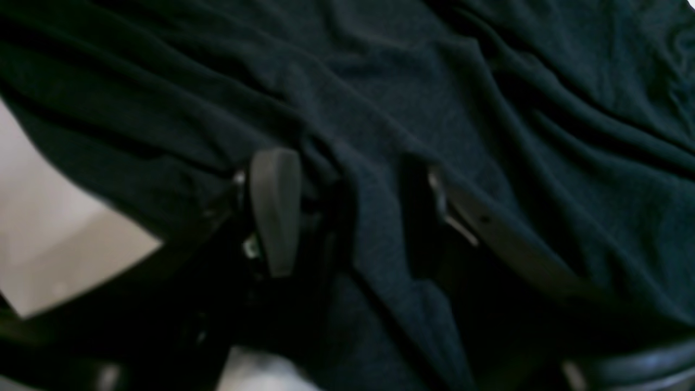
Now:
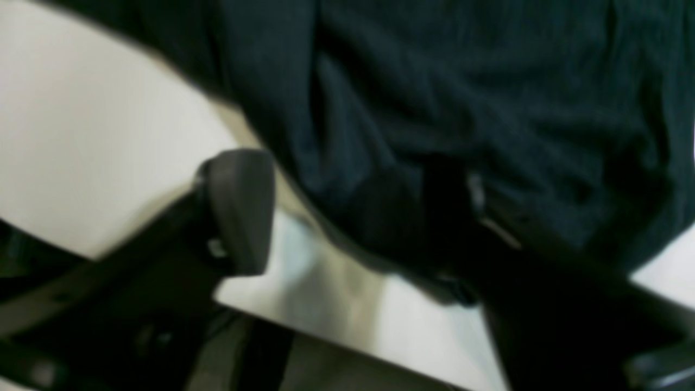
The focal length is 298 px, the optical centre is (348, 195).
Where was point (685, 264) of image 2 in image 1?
out of view
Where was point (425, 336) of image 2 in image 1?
out of view
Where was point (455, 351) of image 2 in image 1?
out of view
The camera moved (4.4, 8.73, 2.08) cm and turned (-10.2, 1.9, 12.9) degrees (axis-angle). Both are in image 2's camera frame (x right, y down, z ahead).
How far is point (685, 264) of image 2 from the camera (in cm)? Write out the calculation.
In image 1: out of view, so can't triangulate
Depth ≈ 12.1 cm
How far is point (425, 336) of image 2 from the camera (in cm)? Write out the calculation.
In image 1: out of view, so can't triangulate
Depth ≈ 12.3 cm
